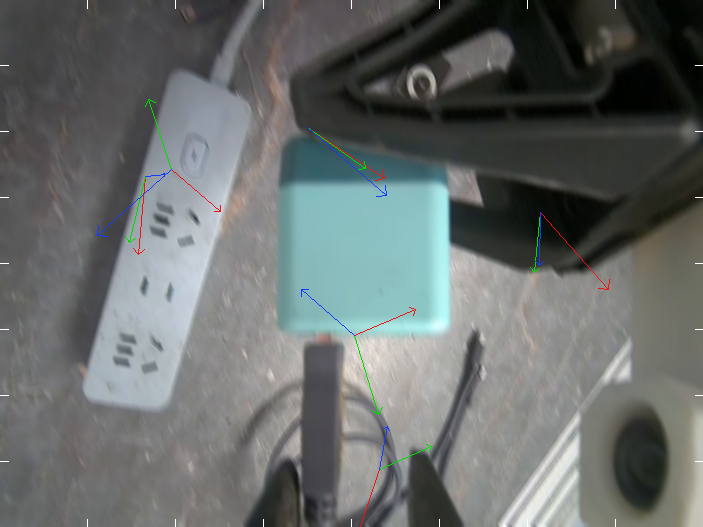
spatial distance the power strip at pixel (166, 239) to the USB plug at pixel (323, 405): 15 cm
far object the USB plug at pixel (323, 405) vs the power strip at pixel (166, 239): the power strip
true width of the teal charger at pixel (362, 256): 4 cm
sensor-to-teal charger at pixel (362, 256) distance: 9 cm
